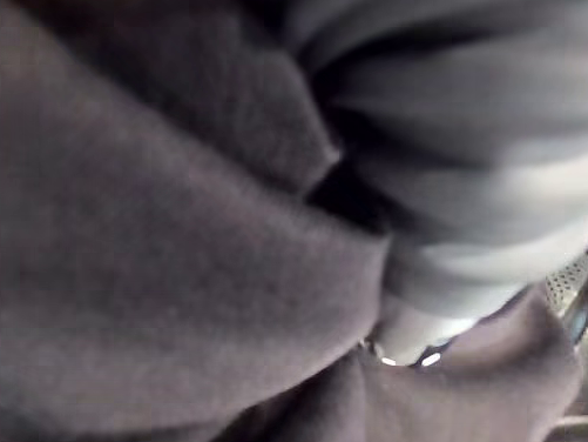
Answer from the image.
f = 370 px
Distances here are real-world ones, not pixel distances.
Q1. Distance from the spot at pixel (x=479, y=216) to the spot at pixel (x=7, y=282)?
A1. 2.7 inches

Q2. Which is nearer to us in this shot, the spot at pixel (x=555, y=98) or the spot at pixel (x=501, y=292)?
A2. the spot at pixel (x=555, y=98)

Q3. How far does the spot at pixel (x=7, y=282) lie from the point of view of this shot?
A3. 1.7 inches

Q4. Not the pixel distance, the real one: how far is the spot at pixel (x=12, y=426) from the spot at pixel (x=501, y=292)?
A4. 3.4 inches

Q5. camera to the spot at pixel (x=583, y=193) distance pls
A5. 2.3 inches

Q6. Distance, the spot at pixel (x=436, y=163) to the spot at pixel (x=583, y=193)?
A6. 0.8 inches

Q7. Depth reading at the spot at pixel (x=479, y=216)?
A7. 2.5 inches

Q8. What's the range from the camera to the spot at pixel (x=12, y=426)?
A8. 1.8 inches

